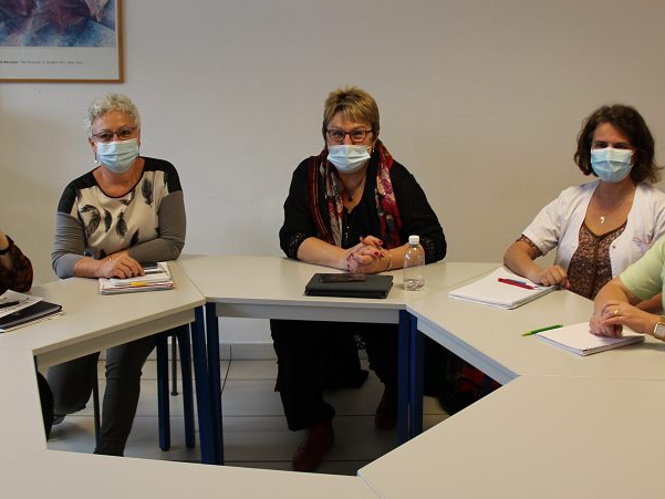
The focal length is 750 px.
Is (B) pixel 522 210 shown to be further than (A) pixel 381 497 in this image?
Yes

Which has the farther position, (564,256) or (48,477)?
(564,256)

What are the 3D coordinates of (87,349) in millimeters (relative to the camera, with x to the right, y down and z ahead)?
(-707, 288, 2150)

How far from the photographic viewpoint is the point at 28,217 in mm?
3682

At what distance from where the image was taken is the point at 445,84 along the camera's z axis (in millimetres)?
3660

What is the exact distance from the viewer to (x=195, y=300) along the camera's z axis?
7.99 feet

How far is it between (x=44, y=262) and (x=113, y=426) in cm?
149

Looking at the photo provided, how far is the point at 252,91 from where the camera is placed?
3641 millimetres

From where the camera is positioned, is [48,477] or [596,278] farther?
[596,278]

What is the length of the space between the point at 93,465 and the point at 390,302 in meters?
1.23

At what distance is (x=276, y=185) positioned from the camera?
12.3ft

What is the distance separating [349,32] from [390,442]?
190 cm

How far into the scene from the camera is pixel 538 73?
3662 mm

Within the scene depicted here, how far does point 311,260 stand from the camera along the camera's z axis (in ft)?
9.49

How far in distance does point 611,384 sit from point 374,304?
0.82m

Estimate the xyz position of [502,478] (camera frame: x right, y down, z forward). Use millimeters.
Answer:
(307, 414, 1385)

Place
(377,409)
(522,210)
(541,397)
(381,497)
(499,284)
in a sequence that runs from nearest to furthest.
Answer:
(381,497) < (541,397) < (499,284) < (377,409) < (522,210)

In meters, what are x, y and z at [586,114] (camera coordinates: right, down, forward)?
(1.23, -0.65, 3.70)

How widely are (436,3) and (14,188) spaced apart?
2.23 meters

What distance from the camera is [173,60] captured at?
359 centimetres

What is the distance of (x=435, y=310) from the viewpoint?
2.34 m

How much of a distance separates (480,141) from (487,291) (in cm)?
141

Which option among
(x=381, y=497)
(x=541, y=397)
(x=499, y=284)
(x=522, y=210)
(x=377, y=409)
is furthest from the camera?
(x=522, y=210)
